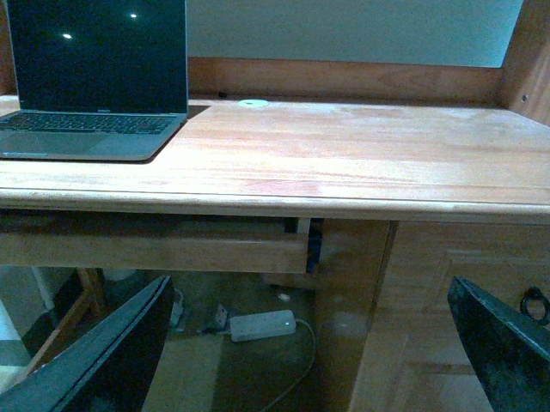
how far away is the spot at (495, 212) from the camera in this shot 353 millimetres.
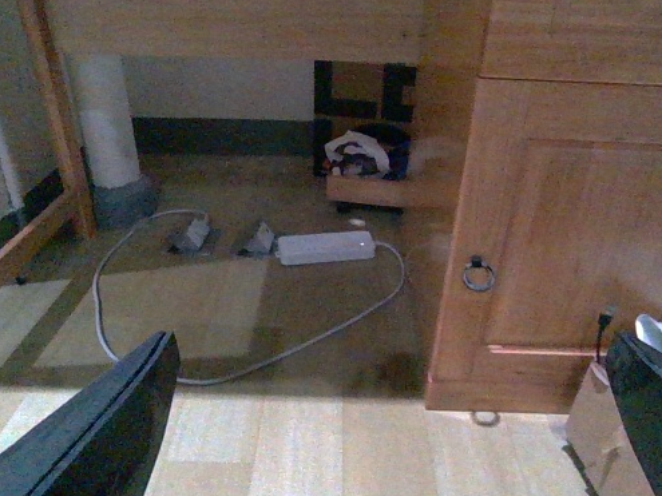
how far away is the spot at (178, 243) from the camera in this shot 1156 millimetres.
